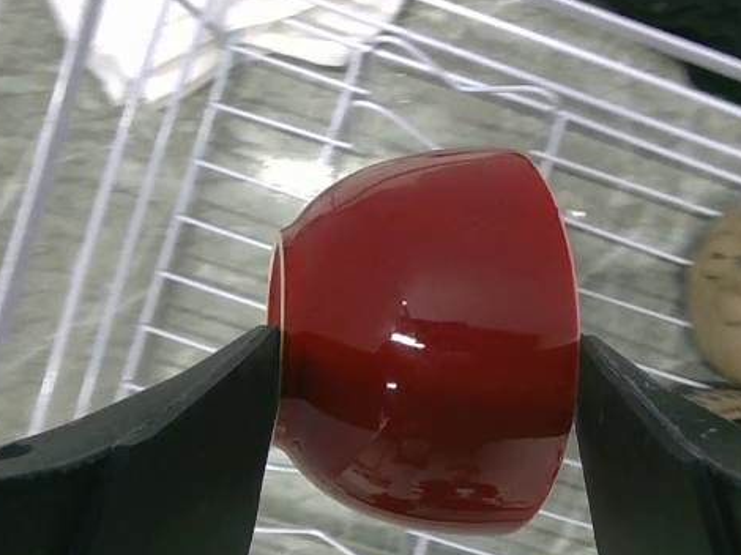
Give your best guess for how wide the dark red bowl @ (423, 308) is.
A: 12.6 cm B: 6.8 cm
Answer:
B
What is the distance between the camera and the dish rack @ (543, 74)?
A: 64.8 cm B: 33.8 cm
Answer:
B
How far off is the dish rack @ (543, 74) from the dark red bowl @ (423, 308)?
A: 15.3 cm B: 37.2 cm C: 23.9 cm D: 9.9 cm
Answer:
C
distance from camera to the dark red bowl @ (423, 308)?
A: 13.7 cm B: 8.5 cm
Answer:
A
